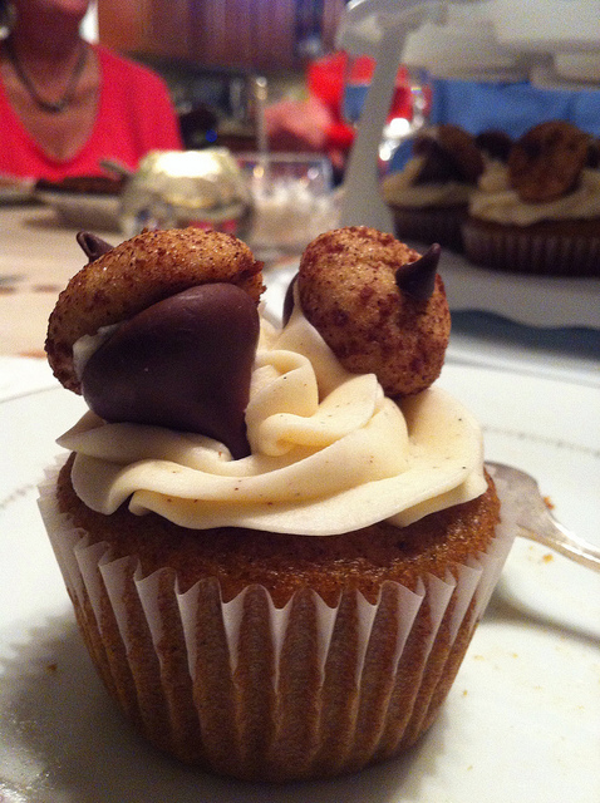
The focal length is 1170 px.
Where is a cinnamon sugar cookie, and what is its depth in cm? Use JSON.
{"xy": [143, 284], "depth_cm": 16.9}
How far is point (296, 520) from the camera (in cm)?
16.7
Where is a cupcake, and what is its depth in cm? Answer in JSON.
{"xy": [270, 498], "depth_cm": 16.9}
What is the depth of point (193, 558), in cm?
17.0
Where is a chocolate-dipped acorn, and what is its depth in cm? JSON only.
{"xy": [162, 331], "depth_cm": 16.7}
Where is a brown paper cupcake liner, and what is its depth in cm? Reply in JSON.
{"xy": [270, 659], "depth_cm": 17.3}
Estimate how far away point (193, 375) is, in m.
0.171
